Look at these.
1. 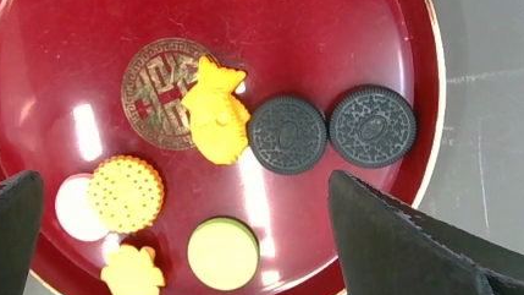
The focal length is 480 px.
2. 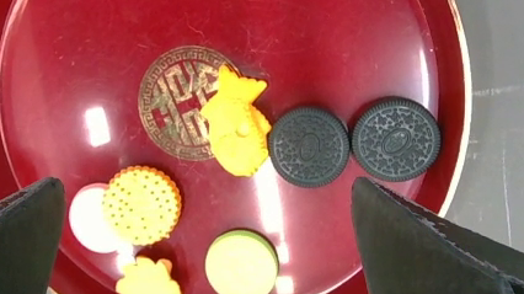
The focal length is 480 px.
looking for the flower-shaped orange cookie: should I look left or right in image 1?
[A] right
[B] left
[B]

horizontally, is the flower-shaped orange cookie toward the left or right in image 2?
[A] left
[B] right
[A]

